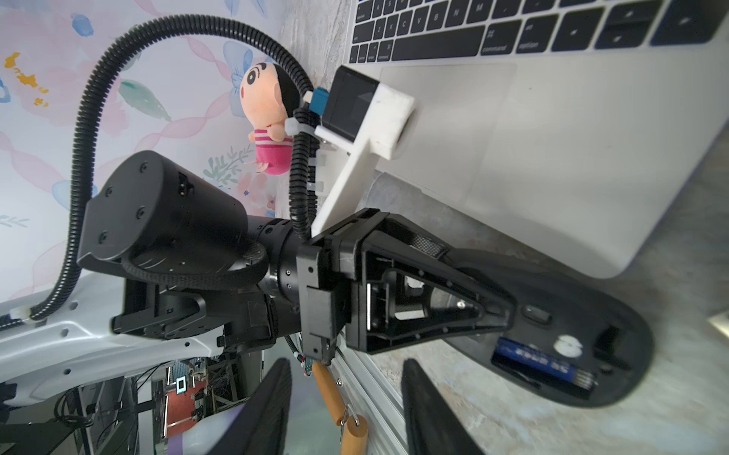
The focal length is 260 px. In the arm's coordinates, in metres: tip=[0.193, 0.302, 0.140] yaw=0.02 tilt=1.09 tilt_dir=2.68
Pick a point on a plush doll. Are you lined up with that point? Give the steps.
Plush doll: pixel (269, 93)
Going straight down, the gripper lands at: (471, 330)
Error right in the picture ≈ -0.353 m
Error up in the picture ≈ 0.242 m
Picture right, in the arm's axes = (cos(yaw), sin(yaw)) = (cos(0.02), sin(0.02)) = (1.000, 0.020)
Picture up, in the arm's axes = (-sin(yaw), cos(yaw)) = (-0.020, 1.000)
Move = error right × picture right + error up × picture up = -0.353 × (1.000, 0.020) + 0.242 × (-0.020, 1.000) = (-0.358, 0.235) m
Goal = tip + move = (0.193, 0.302) + (-0.358, 0.235) = (-0.165, 0.537) m
Distance to move = √((-0.358)² + 0.235²) = 0.428 m
Lined up (within 0.02 m)? 0.428 ≥ 0.02, so no
